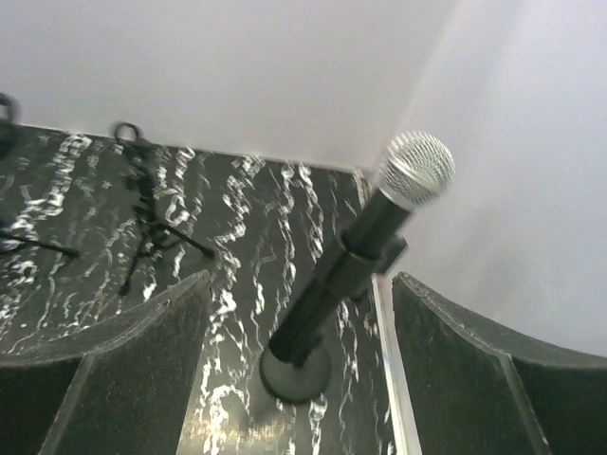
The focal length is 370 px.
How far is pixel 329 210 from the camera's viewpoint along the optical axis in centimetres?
77.7

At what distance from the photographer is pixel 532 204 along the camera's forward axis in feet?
1.26

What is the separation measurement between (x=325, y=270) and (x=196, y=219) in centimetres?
45.5

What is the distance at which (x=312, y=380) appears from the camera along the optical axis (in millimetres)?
546

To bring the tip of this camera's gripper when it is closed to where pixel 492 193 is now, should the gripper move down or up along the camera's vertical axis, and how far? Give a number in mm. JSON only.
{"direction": "up", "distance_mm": 65}

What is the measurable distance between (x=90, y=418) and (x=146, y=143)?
0.80 meters

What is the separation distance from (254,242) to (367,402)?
0.33m

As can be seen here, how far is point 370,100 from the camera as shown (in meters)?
0.73

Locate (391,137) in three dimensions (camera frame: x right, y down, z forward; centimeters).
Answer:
(18.7, -20.0, 79.7)

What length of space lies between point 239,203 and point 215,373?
32.8cm

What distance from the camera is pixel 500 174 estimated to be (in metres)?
0.44

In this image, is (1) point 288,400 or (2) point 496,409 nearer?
(2) point 496,409

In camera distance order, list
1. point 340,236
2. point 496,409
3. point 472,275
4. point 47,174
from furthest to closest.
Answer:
point 47,174 > point 472,275 > point 340,236 > point 496,409

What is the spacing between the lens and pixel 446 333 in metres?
0.09

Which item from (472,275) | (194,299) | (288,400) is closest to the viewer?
(194,299)

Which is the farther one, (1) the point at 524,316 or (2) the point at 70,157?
(2) the point at 70,157

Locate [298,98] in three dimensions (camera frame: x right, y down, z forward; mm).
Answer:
(-11, -261, 726)

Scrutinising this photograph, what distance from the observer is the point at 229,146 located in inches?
31.82

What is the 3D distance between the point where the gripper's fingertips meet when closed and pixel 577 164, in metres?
0.33

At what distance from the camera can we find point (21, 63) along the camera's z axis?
2.131ft

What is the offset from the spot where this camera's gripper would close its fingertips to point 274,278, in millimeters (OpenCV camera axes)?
(-50, 63, 506)

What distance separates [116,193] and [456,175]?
23.23 inches

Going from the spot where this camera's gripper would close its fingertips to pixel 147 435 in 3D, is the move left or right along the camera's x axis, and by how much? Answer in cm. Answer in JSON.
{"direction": "left", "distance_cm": 3.7}

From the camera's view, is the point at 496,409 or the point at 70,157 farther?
the point at 70,157

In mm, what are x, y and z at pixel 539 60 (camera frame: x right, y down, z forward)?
(260, -189, 407)

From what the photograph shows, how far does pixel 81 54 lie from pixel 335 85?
45.5 centimetres

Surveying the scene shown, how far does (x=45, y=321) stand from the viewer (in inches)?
20.94
